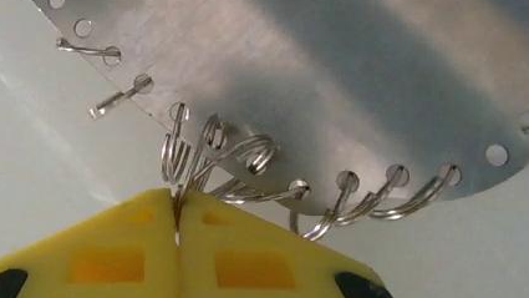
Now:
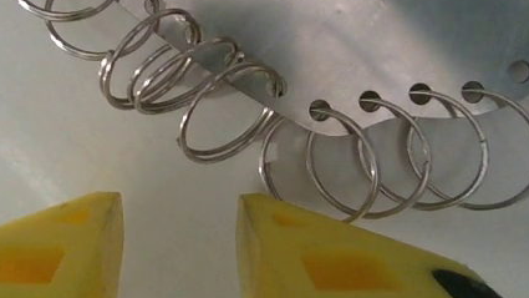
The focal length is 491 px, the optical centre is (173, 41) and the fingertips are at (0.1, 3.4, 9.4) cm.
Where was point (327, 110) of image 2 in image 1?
[306, 189]
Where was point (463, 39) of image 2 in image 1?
[437, 123]
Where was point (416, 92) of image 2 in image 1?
[393, 174]
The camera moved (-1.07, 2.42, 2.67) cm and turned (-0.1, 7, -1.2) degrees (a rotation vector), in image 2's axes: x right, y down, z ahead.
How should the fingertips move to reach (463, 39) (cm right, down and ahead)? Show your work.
In image 1: (437, 123)
Lens distortion: small
Corrected for the turn = (437, 123) rotated by (0.1, -7, 1.2) degrees = (362, 122)
Disparity in x = 362 - 463 = -101 px
Pixels from centre = 362 - 173 = 189 px
Depth = (focal length × move right - pixels from centre × move ahead) / disparity = (491 × (-1.07) - 189 × 2.67) / (-101) = (-525.37 - 504.63) / (-101) = -1030 / (-101) = 10.2 cm
Right of the camera = (x - centre x) × depth / focal length = (463 - 173) × 10.2 / 491 = 6.0 cm
Down from the camera = (y - centre y) × depth / focal length = (39 - 41) × 10.2 / 491 = 0.0 cm
From the fingertips = (right, down, depth) - fingertips = (6.0, 0.0, 10.2) - (0.1, 3.4, 9.4) = (5.9, -3.4, 0.8) cm
Would closing now pinch that exact spot? no
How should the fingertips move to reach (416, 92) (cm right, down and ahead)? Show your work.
In image 1: (393, 174)
Lens distortion: small
Corrected for the turn = (393, 174) rotated by (0.1, -7, 1.2) degrees = (322, 171)
Disparity in x = 322 - 416 = -94 px
Pixels from centre = 322 - 173 = 149 px
Depth = (focal length × move right - pixels from centre × move ahead) / disparity = (491 × (-1.07) - 149 × 2.67) / (-94) = (-525.37 - 397.83) / (-94) = -923.2 / (-94) = 9.8 cm
Right of the camera = (x - centre x) × depth / focal length = (416 - 173) × 9.8 / 491 = 4.9 cm
Down from the camera = (y - centre y) × depth / focal length = (92 - 41) × 9.8 / 491 = 1.0 cm
From the fingertips = (right, down, depth) - fingertips = (4.9, 1.0, 9.8) - (0.1, 3.4, 9.4) = (4.8, -2.4, 0.4) cm
Would closing now pinch that exact spot? no
